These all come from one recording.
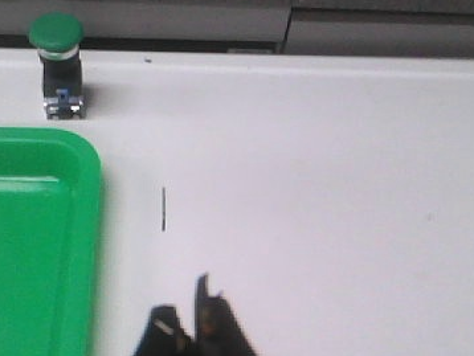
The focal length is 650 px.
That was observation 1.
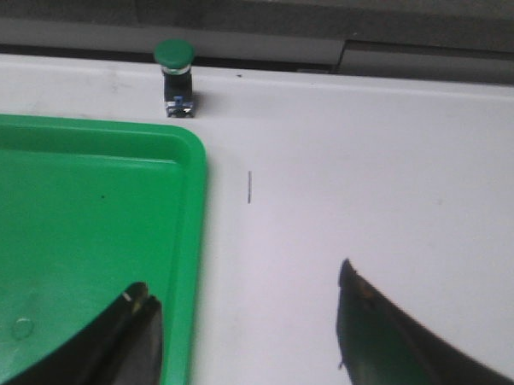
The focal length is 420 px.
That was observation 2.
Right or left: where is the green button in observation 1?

Left.

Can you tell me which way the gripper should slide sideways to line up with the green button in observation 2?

Left.

